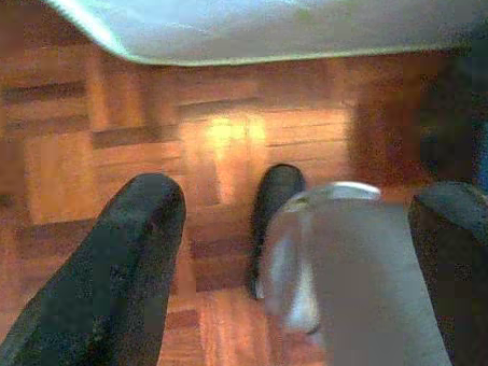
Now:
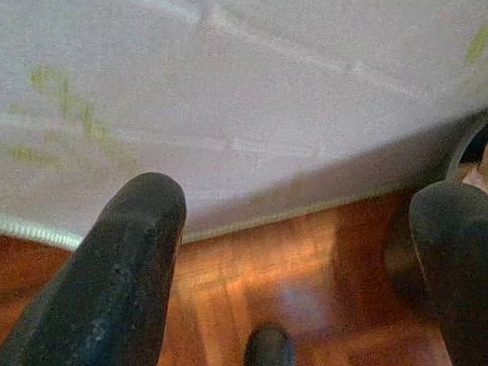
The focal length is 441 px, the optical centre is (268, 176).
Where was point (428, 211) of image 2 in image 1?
on the gripper
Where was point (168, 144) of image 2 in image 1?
out of view
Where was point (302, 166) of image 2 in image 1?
out of view
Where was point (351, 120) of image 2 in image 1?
out of view
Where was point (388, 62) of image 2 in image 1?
out of view
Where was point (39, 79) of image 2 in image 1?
out of view
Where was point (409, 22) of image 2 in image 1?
out of view
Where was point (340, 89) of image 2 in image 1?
out of view
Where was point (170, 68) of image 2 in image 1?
out of view
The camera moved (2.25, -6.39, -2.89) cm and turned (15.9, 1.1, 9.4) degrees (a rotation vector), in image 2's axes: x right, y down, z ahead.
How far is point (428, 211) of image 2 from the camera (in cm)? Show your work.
Match in image 1: it moves with the camera, so can't triangulate
Estimated depth ≈ 9.4 cm
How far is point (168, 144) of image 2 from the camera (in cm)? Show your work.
Match in image 1: out of view, so can't triangulate
Estimated depth ≈ 29.2 cm
